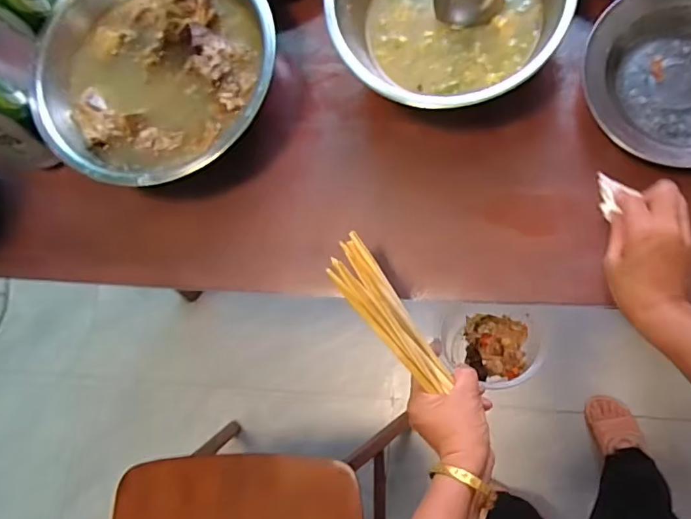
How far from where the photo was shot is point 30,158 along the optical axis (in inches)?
24.76

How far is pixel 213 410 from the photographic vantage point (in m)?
1.337

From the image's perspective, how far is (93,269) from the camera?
60.0 centimetres

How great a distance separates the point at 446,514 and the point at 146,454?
1.251 metres

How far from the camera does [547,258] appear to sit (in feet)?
1.564

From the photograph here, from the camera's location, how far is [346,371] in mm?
1282

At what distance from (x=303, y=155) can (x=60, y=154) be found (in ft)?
0.739

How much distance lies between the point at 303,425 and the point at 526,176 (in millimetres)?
952

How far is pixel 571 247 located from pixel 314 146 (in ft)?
0.925

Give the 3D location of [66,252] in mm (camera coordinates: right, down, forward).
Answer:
(-281, -2, 620)

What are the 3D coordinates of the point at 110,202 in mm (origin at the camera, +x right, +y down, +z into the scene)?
(-228, -54, 594)

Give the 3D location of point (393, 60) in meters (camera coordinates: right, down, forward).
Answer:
(0.055, -0.198, 0.541)

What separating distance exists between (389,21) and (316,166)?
0.164m

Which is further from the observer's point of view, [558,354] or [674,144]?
[558,354]

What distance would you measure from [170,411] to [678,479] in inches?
51.02

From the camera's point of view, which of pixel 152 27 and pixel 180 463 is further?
pixel 180 463

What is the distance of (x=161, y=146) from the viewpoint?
574 mm

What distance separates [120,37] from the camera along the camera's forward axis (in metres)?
0.617

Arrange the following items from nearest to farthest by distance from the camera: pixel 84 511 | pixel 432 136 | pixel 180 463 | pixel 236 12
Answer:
1. pixel 432 136
2. pixel 236 12
3. pixel 180 463
4. pixel 84 511

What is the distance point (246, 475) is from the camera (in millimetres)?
858

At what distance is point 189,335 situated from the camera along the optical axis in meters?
1.388

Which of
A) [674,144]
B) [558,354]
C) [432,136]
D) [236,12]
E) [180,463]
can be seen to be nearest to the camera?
[674,144]
